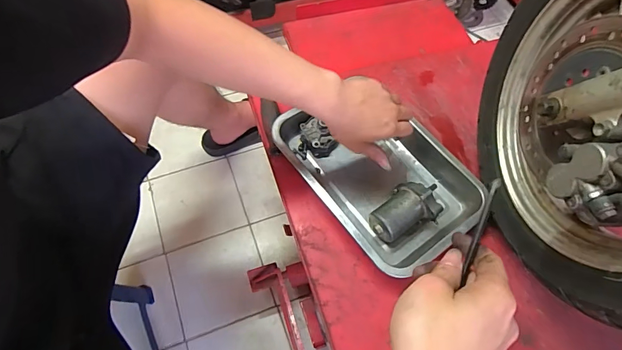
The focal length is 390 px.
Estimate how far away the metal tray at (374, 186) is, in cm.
59.5
